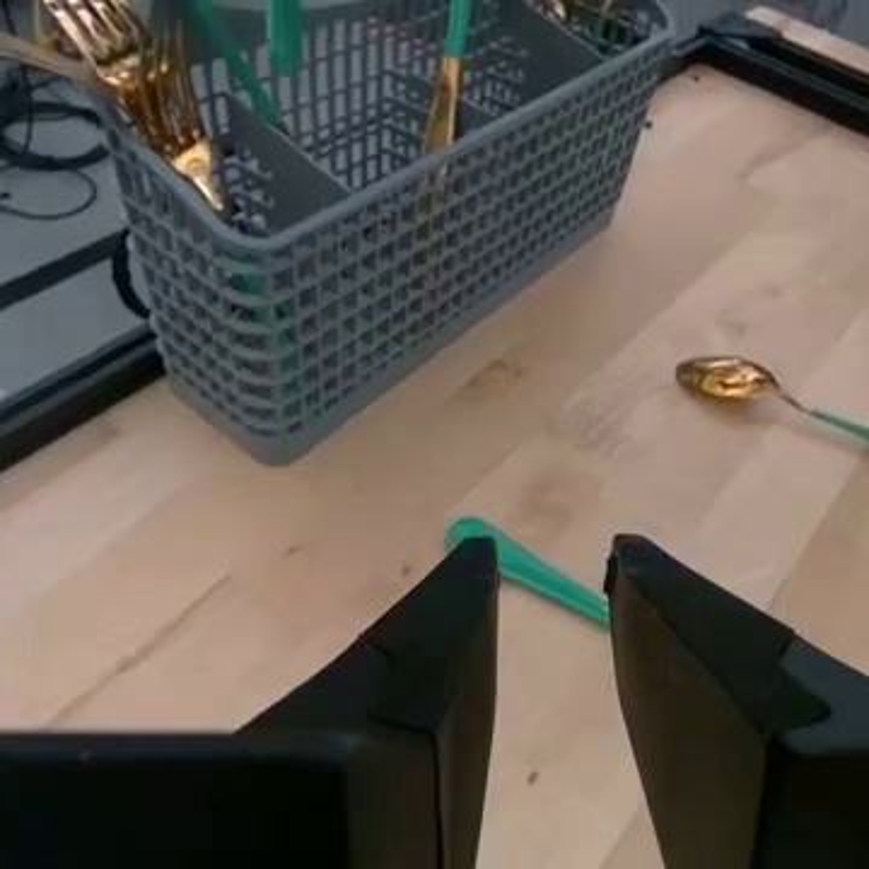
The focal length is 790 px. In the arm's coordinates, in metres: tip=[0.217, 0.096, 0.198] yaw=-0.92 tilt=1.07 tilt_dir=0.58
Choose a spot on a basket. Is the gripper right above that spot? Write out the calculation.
Basket: pixel (363, 266)
Where the gripper would land: below the picture
Gap right in the picture ≈ -0.050 m
Gap up in the picture ≈ 0.217 m
Picture right, in the arm's axes = (cos(yaw), sin(yaw)) = (cos(-0.92), sin(-0.92)) = (0.606, -0.796)
Picture up, in the arm's axes = (-sin(yaw), cos(yaw)) = (0.796, 0.606)
Move = gap right · picture right + gap up · picture up = -0.050 · (0.606, -0.796) + 0.217 · (0.796, 0.606) = (0.142, 0.171) m
New position = tip + move = (0.217, 0.096) + (0.142, 0.171) = (0.359, 0.267) m
Length of the move = √(0.142² + 0.171²) = 0.222 m
Lined up (within 0.02 m)? 0.222 ≥ 0.02, so no
